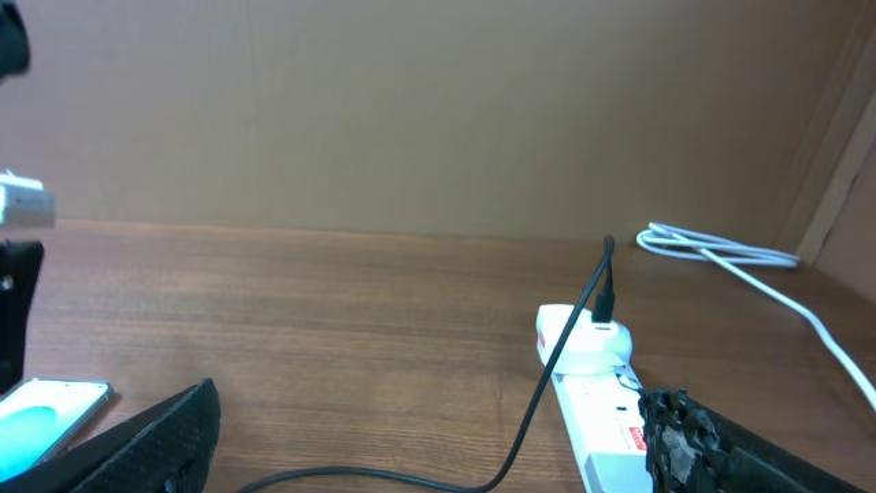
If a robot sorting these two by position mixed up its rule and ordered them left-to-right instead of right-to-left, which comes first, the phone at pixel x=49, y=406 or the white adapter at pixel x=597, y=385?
The phone.
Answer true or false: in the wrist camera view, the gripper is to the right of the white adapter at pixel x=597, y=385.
False.
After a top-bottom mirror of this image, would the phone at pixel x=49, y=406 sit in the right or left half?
Left.
